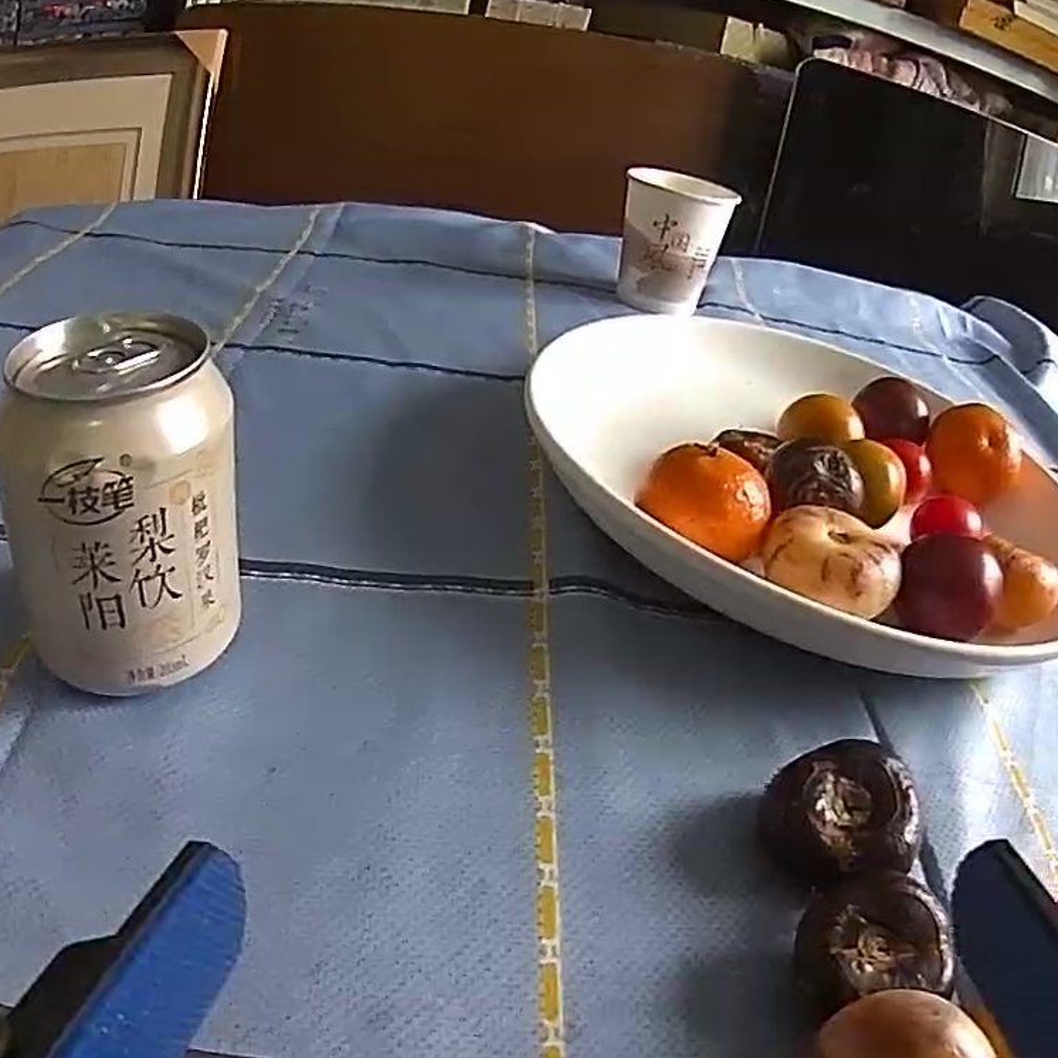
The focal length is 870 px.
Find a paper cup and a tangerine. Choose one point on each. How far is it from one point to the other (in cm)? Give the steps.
Paper cup: pixel (675, 216), depth ≈ 49.0 cm
Tangerine: pixel (698, 491), depth ≈ 27.6 cm
Offset in the image plane ≈ 20.1 cm
Depth offset = 49.0 − 27.6 = 21.4 cm
Distance = √(offset in the image plane² + depth offset²) = √(20.1² + 21.4²) = 29.4 cm
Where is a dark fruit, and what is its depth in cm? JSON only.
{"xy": [840, 811], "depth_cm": 21.3}
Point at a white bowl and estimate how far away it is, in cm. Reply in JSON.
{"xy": [627, 389], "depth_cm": 38.7}
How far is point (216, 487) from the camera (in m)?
0.200
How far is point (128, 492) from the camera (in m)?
0.176
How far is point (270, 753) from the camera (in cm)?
21.3
